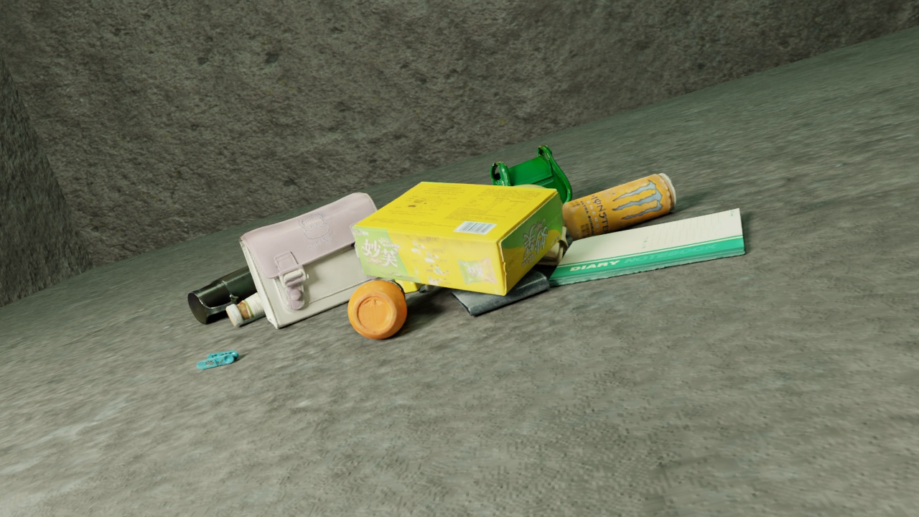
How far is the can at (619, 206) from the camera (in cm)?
90.8
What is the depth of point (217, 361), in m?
0.844
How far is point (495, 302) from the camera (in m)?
0.774
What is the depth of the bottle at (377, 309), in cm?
79.6
